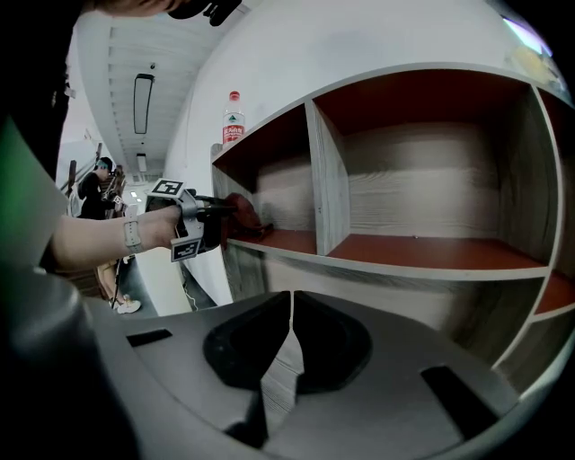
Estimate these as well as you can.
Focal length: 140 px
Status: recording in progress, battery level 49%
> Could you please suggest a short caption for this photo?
Gripper reaching into a shelf
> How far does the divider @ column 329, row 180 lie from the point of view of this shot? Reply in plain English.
Looking through the camera, the divider @ column 329, row 180 is about 17.3 cm away.
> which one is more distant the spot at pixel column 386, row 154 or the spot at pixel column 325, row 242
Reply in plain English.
Between the spot at pixel column 386, row 154 and the spot at pixel column 325, row 242, the one lying at greater depth is the spot at pixel column 386, row 154.
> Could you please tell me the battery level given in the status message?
49%
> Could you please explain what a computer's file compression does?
File compression reduces the amount of storage space a file takes up.
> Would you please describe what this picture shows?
A wide-angle view shows a person's arm with a gripper device reaching toward a wooden shelving unit, with another person in the background.
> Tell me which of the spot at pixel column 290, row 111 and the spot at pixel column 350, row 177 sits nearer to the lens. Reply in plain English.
Of the spot at pixel column 290, row 111 and the spot at pixel column 350, row 177, the one in front from the camera's view is the spot at pixel column 290, row 111.
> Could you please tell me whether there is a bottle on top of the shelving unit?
Yes, there is a bottle on top of the shelving unit.
